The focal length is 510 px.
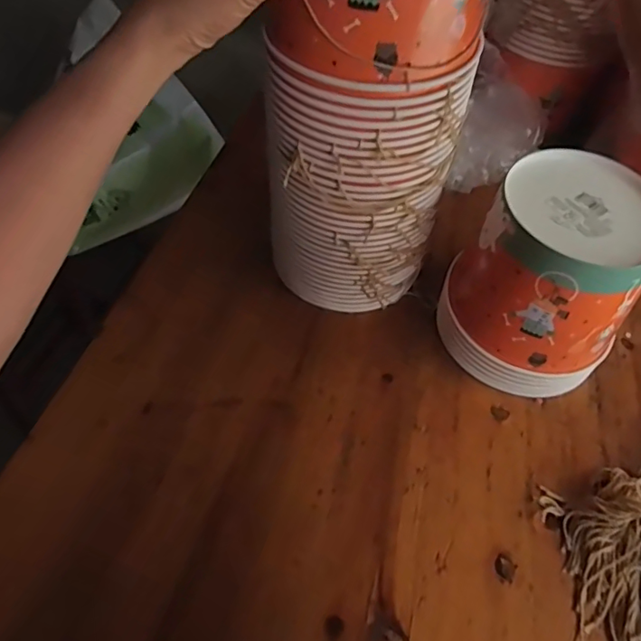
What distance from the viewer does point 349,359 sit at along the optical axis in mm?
499

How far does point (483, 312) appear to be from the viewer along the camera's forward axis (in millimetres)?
444

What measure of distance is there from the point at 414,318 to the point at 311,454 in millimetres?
173

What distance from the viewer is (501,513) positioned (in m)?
0.428

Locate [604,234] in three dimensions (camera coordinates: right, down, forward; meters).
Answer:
(0.217, -0.066, 0.376)

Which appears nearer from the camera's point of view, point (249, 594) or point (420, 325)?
point (249, 594)

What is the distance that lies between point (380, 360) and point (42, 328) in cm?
77.0

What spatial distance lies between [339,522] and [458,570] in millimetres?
97

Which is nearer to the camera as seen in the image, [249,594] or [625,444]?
[249,594]

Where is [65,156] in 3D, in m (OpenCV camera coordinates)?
(-0.131, -0.085, 0.261)

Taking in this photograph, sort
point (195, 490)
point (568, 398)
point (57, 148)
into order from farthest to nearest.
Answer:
1. point (568, 398)
2. point (195, 490)
3. point (57, 148)

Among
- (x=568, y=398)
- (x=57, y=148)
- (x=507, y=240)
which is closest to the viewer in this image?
(x=57, y=148)

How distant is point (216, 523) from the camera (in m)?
0.425

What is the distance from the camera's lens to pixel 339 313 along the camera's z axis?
528 millimetres

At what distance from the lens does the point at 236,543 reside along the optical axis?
0.414 meters

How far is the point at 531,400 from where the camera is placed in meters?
0.482

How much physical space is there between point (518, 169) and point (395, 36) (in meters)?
0.171

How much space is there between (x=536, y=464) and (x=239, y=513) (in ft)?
0.836

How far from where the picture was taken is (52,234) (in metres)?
0.267

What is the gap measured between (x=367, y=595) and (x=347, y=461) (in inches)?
3.83

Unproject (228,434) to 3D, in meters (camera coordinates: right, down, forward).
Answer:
(-0.080, 0.098, 0.462)

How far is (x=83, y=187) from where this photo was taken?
276mm
